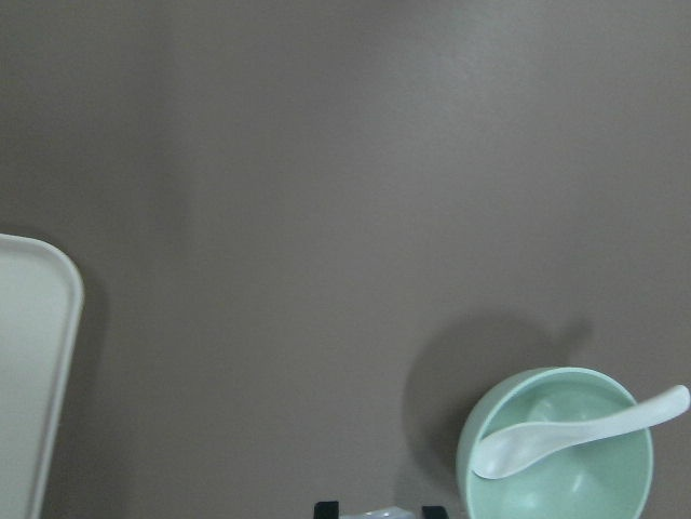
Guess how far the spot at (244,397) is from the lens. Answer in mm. 329
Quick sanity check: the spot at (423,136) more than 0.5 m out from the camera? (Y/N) N.
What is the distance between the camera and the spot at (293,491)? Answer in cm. 33.6
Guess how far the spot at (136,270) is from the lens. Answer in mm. 315
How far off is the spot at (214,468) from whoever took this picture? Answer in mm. 325
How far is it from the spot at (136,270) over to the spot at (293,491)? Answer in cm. 17.7
